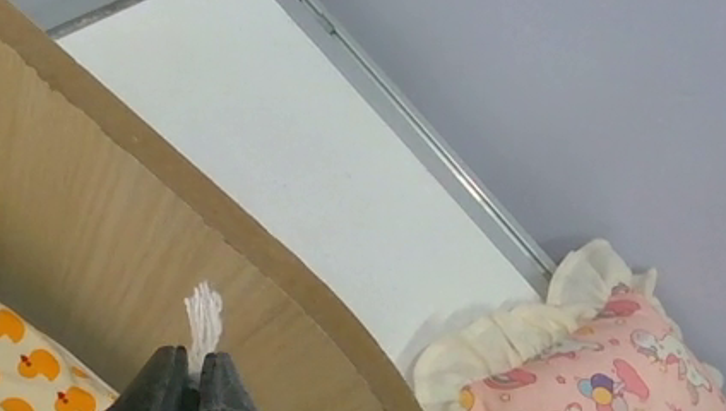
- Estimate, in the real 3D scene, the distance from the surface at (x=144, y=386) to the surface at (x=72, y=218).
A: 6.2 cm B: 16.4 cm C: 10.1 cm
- B
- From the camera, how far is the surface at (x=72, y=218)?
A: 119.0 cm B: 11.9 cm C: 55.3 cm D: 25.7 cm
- D
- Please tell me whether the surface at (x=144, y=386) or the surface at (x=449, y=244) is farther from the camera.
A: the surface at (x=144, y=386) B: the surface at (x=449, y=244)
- B
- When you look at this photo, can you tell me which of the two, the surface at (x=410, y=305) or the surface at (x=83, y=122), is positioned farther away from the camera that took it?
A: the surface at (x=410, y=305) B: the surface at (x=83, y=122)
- A
